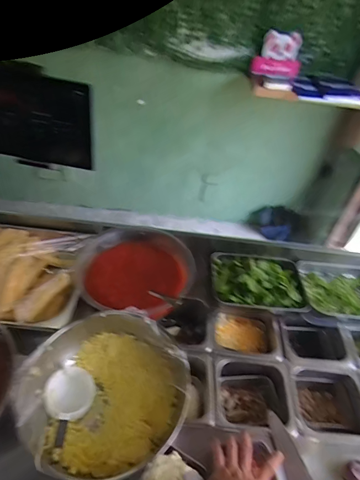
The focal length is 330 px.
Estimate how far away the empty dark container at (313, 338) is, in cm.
88.8
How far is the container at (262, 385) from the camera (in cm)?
76.8
